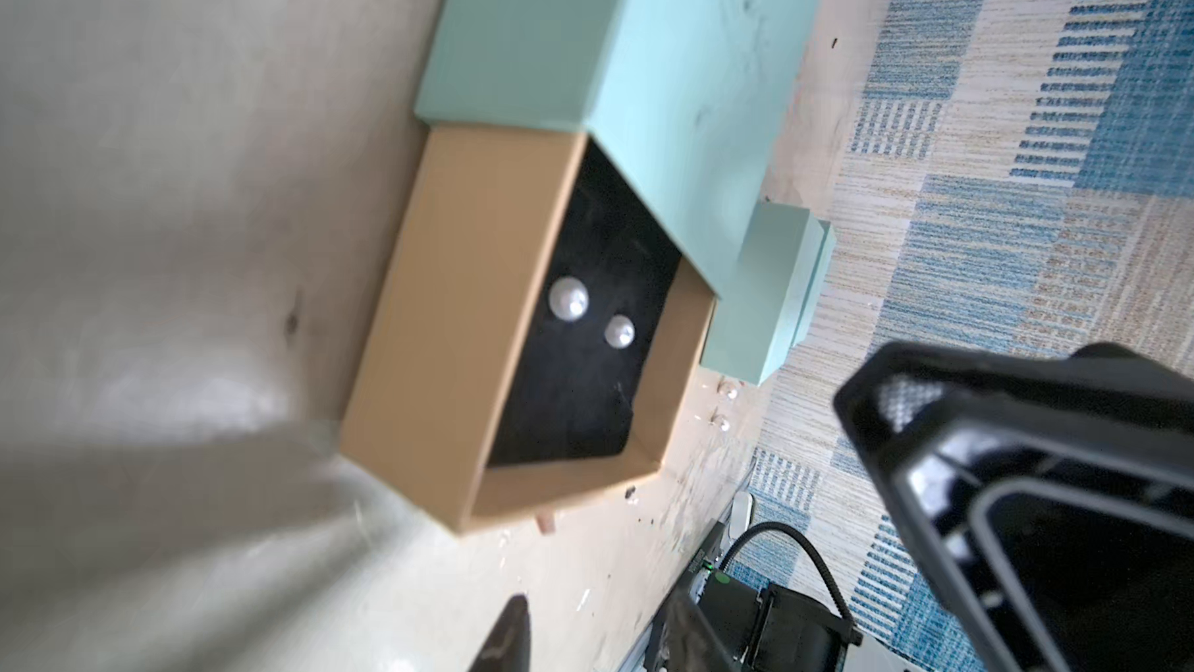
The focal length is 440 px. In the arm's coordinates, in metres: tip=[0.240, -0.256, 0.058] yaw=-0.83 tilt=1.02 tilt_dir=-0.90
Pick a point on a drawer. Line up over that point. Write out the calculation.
Drawer: at (457, 306)
Going straight down, the gripper lands at: (604, 610)
Gap right in the picture ≈ -0.009 m
Gap up in the picture ≈ 0.066 m
Picture right, in the arm's axes = (cos(yaw), sin(yaw)) = (cos(-0.83), sin(-0.83)) = (0.675, -0.738)
Picture up, in the arm's axes = (-sin(yaw), cos(yaw)) = (0.738, 0.675)
Move = gap right × picture right + gap up × picture up = -0.009 × (0.675, -0.738) + 0.066 × (0.738, 0.675) = (0.043, 0.051) m
Target = tip + move = (0.240, -0.256) + (0.043, 0.051) = (0.283, -0.205) m
Distance to move = √(0.043² + 0.051²) = 0.067 m
Already lined up (within 0.02 m)? 0.067 ≥ 0.02, so no
